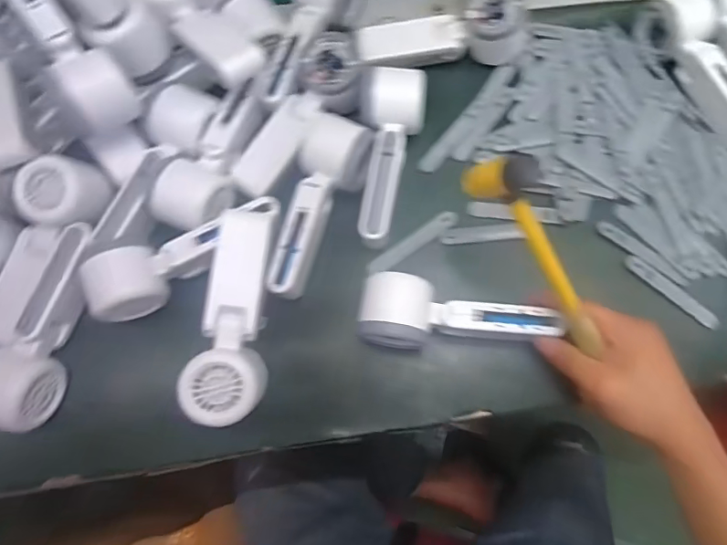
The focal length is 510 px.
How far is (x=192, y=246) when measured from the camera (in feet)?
1.44

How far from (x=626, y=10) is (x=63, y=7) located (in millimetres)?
497

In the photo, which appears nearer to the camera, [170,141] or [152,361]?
[170,141]

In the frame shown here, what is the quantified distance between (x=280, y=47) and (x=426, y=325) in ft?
0.95

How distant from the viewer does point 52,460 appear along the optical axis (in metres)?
0.54

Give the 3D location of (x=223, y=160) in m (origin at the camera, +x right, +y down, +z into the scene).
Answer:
(-0.120, -0.098, 0.466)

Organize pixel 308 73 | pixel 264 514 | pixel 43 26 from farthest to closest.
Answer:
1. pixel 264 514
2. pixel 308 73
3. pixel 43 26

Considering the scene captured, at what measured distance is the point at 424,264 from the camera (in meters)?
0.46

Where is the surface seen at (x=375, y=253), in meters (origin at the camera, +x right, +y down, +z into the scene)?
(0.013, -0.017, 0.464)

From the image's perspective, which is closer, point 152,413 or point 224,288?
point 224,288

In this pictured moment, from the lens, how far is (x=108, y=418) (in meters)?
0.57

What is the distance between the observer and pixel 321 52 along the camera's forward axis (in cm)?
47.4

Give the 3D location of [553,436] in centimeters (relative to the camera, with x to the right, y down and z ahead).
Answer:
(30.4, 26.3, 78.9)

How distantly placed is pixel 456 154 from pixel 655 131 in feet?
0.64

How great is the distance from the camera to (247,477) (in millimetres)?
649

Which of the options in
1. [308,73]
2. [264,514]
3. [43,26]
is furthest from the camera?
[264,514]

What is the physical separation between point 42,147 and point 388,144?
0.968 feet

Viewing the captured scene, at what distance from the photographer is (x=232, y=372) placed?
1.305 feet

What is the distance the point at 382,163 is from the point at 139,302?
0.761 ft

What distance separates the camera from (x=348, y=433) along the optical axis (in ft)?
1.46

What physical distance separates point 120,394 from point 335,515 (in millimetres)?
266

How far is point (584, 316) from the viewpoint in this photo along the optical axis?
381mm
